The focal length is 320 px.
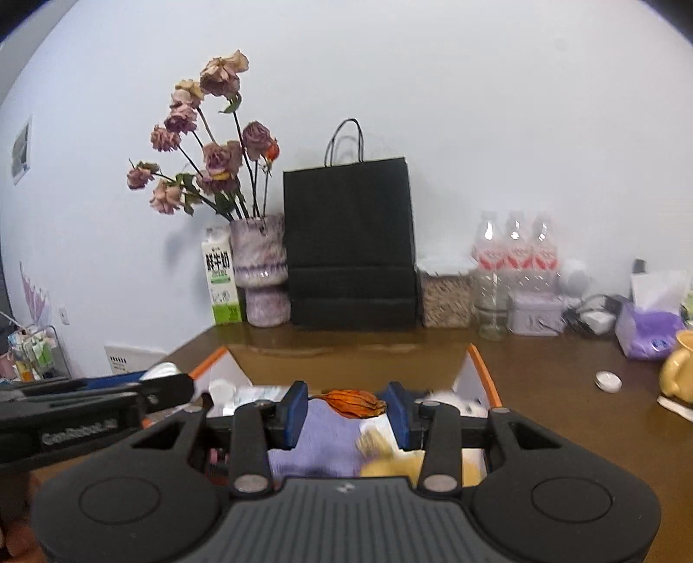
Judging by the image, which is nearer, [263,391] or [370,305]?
[263,391]

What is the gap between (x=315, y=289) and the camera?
0.640 m

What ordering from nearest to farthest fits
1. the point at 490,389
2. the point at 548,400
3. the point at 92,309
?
the point at 490,389 → the point at 548,400 → the point at 92,309

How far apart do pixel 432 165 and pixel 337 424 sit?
54.9 cm

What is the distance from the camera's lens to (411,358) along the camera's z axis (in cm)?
38.0

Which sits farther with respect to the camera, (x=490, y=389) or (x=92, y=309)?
(x=92, y=309)

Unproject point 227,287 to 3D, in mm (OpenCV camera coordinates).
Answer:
(-280, -58, 711)

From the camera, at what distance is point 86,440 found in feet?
0.271

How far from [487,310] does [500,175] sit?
289 mm

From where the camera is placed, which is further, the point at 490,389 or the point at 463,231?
the point at 463,231

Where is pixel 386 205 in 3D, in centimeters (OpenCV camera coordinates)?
(6.9, -19.0, 55.3)

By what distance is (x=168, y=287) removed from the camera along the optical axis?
2.891 ft

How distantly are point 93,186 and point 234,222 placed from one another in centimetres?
78.4

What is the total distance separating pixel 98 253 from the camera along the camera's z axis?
3.053ft

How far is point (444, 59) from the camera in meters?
0.510

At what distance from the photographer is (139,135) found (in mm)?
738

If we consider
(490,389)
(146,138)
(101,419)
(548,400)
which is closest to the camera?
(101,419)

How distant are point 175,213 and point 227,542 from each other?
3.093 ft

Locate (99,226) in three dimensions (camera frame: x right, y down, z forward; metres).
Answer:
(-0.910, -0.316, 0.891)

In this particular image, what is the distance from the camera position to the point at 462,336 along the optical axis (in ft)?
1.847

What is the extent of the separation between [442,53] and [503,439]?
753mm

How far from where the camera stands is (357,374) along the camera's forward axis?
1.311 ft

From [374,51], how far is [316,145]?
0.265 metres
